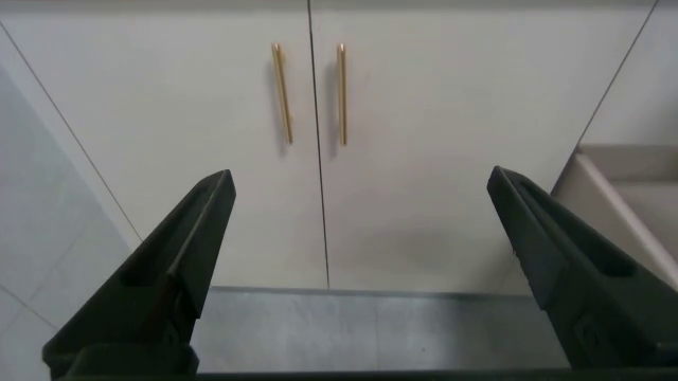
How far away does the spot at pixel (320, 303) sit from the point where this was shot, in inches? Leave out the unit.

35.7

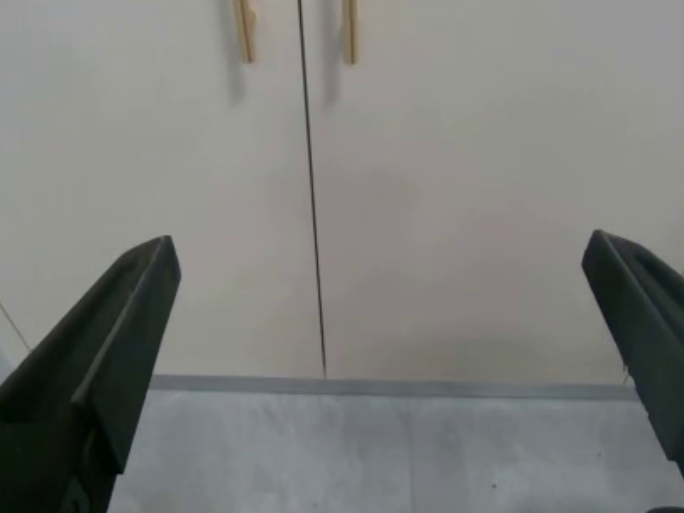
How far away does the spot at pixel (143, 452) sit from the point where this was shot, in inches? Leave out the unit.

29.9

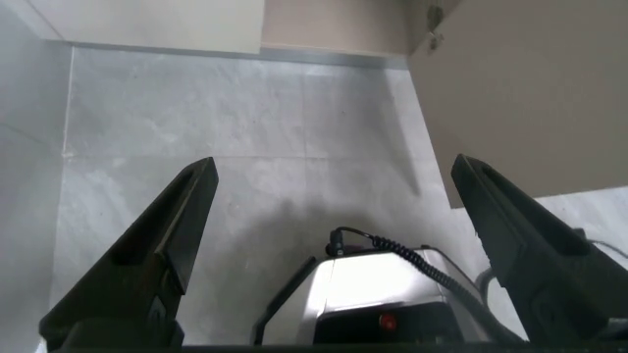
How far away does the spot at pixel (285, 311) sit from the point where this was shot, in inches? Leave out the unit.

20.7

